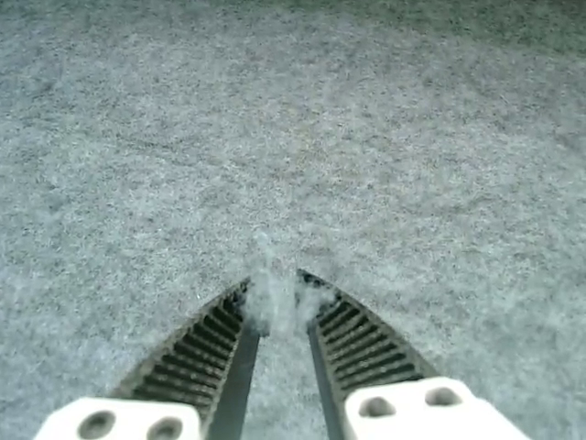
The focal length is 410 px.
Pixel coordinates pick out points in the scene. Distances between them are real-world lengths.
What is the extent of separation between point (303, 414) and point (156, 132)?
6.64 inches

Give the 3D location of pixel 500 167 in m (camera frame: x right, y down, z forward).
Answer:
(0.109, -0.028, 0.220)

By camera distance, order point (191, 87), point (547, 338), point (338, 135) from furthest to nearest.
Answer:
point (191, 87) > point (338, 135) > point (547, 338)

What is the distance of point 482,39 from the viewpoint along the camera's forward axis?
0.266m

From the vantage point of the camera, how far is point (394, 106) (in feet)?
0.794

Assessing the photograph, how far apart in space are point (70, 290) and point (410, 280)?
15.7 centimetres

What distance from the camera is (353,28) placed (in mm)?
276

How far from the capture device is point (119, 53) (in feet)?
0.891

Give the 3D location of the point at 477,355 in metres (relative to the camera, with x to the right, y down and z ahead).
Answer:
(0.077, 0.056, 0.174)

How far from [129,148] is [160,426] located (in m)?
0.192

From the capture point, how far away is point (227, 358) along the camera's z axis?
0.093m

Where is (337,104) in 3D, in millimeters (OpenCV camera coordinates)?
(26, -68, 244)

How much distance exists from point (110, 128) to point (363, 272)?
0.543 ft

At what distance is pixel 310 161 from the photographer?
0.735 ft

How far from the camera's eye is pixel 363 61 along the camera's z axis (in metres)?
0.261

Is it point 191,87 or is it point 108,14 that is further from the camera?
point 108,14

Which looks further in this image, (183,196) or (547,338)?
(183,196)

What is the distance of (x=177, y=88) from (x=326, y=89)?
9.2 cm

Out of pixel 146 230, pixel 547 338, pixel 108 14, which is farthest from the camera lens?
pixel 108 14

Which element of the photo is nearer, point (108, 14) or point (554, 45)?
point (554, 45)

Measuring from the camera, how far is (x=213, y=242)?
7.94 inches

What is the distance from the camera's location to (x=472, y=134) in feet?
0.758
